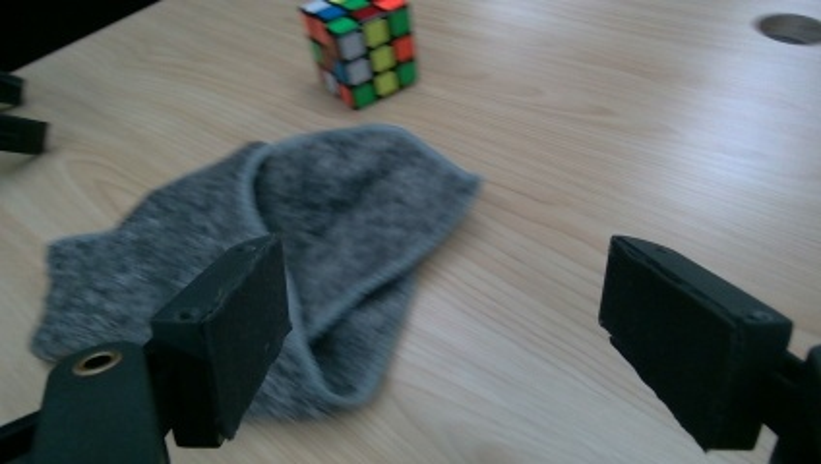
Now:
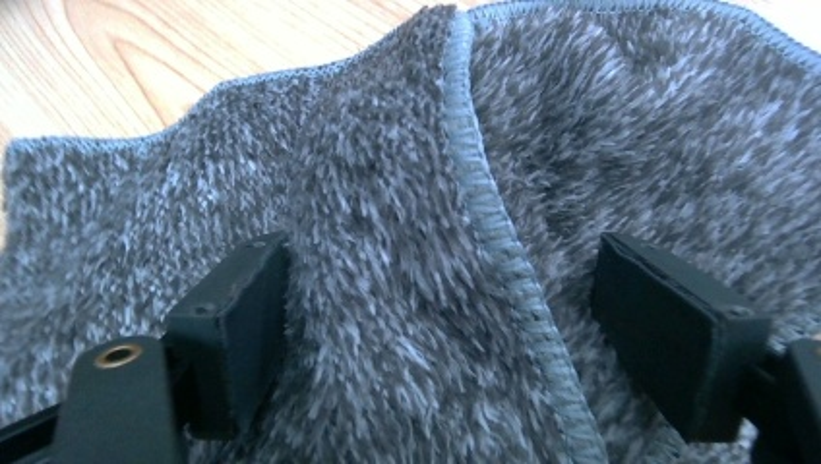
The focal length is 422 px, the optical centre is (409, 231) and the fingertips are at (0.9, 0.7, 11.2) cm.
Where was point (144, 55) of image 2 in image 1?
[114, 187]
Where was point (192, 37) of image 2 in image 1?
[141, 174]
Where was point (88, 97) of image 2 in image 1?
[83, 214]
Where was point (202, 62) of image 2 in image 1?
[146, 186]
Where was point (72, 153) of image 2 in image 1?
[76, 242]
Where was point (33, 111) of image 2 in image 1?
[52, 225]
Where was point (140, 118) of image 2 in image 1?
[113, 221]
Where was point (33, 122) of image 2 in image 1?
[51, 231]
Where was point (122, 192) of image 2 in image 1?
[104, 258]
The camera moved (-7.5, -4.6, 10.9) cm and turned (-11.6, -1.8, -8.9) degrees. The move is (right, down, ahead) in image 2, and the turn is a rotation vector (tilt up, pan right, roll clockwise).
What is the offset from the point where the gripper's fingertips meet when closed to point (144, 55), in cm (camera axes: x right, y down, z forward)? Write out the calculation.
Match in image 1: (114, 187)
Lens distortion: small
Corrected for the turn = (114, 187) rotated by (11.6, 1.8, 8.9) degrees = (135, 53)
Disparity in x = 135 - 144 = -9 px, too small to triangulate
Estimated depth ≈ 15.3 cm
Right of the camera ≈ -9.7 cm
Down from the camera ≈ -6.5 cm
Offset = (right, down, depth) - fingertips = (-9.7, -6.5, 15.3) - (0.9, 0.7, 11.2) = (-10.6, -7.2, 4.1) cm
Is that point where the fingertips would close? no
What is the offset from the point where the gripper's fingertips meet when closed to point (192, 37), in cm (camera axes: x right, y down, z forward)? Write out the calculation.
Match in image 1: (141, 174)
Lens distortion: small, but the point shifts too little to triangulate reliably
Estimated depth ≈ 15.6 cm
Right of the camera ≈ -8.1 cm
Down from the camera ≈ -7.3 cm
Offset = (right, down, depth) - fingertips = (-8.1, -7.3, 15.6) - (0.9, 0.7, 11.2) = (-9.0, -8.0, 4.4) cm
Is that point where the fingertips would close? no
